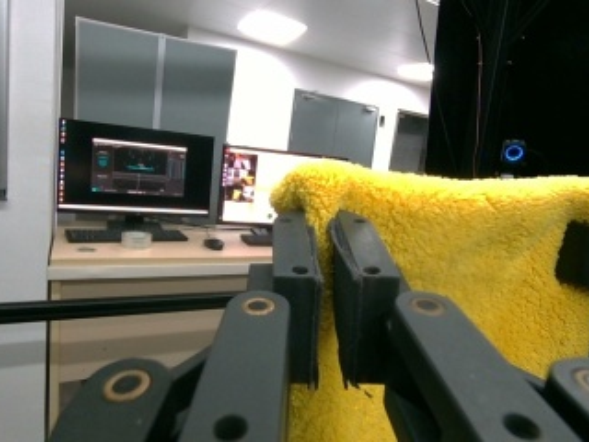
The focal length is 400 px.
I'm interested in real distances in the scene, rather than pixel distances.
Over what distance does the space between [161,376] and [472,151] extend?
1.557 metres

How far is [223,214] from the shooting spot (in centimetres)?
178.5

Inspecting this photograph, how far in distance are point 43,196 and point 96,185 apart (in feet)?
1.480

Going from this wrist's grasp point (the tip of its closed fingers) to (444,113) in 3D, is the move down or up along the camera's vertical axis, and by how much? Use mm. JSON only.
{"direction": "up", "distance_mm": 388}

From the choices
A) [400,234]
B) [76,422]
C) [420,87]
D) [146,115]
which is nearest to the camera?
[76,422]

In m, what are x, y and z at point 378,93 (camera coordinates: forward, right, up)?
(5.815, 1.202, 1.848)

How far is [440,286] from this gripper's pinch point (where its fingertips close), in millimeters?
70

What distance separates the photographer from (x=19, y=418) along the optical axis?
1161mm

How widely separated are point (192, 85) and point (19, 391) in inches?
54.41

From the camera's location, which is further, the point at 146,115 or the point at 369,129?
the point at 369,129

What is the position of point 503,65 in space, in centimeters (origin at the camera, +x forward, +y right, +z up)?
(140.6, 72.3, 54.0)

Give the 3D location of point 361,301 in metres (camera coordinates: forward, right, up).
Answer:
(0.078, 0.013, -0.016)

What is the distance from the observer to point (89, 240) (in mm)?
1358

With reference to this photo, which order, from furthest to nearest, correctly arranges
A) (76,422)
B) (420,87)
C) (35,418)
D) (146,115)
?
1. (420,87)
2. (146,115)
3. (35,418)
4. (76,422)

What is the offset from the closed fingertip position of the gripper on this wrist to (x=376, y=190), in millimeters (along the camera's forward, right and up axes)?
(18, 22, 17)

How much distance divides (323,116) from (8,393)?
4815 millimetres

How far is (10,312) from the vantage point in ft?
2.766

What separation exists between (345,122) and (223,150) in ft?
13.538

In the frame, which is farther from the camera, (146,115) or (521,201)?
(146,115)

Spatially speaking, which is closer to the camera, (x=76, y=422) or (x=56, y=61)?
(x=76, y=422)

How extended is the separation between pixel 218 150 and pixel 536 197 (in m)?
1.896

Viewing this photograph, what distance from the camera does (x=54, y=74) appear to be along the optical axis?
1065 millimetres

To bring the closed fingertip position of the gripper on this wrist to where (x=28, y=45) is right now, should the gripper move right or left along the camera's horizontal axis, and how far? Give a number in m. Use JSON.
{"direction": "left", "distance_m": 0.707}

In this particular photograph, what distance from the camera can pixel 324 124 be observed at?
5.428 meters

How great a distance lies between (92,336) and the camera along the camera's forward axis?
1265 millimetres

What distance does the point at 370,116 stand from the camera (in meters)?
5.808

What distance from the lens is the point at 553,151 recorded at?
1.377 m
